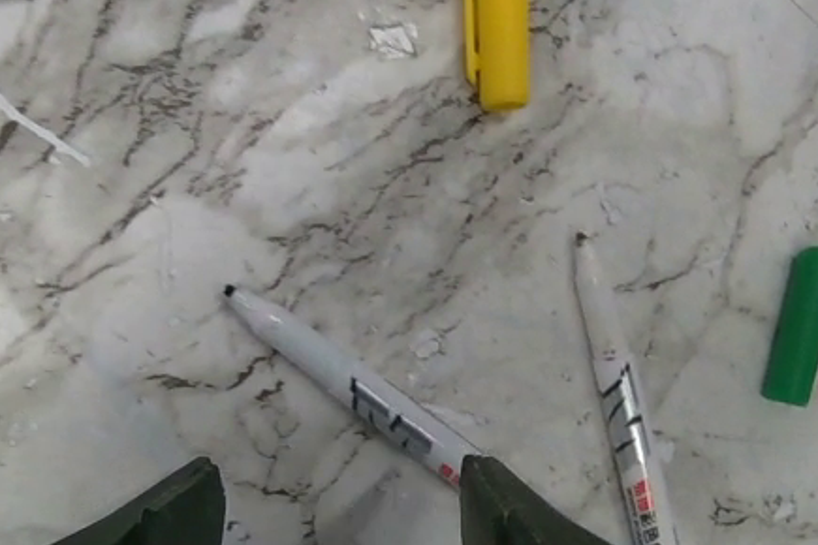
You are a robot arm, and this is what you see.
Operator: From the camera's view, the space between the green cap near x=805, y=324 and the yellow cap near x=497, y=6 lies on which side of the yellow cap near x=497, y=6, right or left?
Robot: right
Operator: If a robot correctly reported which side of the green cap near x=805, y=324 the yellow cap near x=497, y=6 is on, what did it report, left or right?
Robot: left
